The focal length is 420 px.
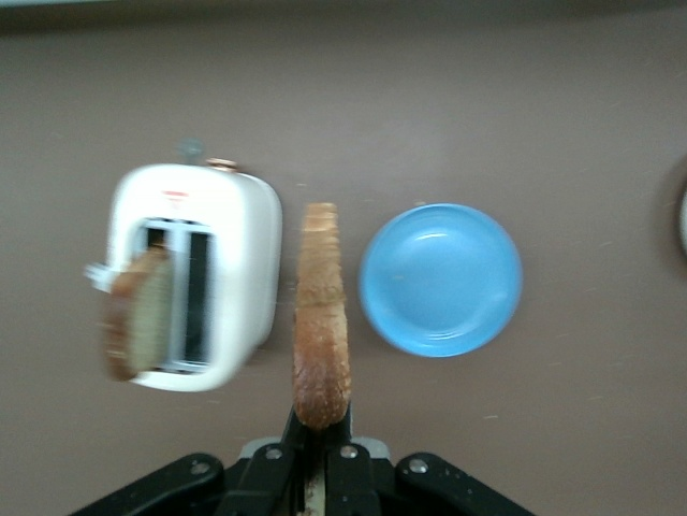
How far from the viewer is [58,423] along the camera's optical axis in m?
0.583

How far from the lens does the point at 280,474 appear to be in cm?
10.8

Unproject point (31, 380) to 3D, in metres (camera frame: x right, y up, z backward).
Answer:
(-0.440, -0.163, -0.575)

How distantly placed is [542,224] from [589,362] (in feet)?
0.669

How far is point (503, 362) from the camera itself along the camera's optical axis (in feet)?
1.854

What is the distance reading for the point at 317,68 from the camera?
1.691 feet

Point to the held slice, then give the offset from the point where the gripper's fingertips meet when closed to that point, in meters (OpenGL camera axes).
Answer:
[322, 323], offset (0.002, 0.043, 0.029)

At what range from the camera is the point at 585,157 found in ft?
1.732

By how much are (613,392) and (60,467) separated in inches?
31.05

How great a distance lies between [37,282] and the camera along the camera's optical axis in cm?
55.6

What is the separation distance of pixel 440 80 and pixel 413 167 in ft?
0.365

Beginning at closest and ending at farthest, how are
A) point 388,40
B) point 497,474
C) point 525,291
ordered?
1. point 388,40
2. point 525,291
3. point 497,474

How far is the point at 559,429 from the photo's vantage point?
578 millimetres

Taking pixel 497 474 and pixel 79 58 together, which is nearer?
pixel 79 58

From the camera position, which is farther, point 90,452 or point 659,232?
point 90,452

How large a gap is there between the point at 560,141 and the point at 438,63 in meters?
0.184

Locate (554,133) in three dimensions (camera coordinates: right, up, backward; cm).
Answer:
(26.3, 16.3, -52.4)

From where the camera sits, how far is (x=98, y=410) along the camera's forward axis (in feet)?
1.903
